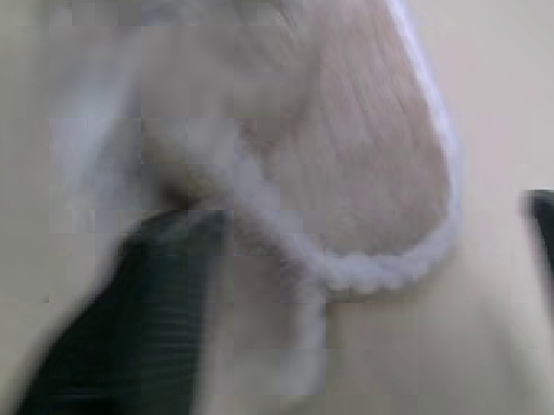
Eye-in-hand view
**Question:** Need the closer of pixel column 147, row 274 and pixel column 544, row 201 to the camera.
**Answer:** Pixel column 147, row 274 is closer to the camera.

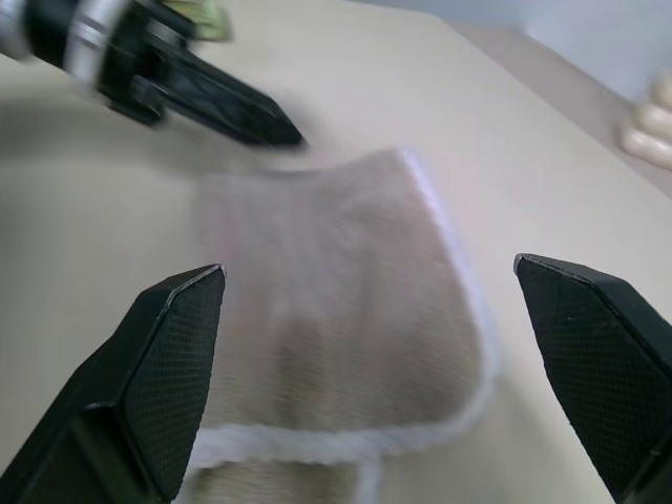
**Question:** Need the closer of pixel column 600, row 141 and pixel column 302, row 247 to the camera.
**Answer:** Pixel column 302, row 247 is closer to the camera.

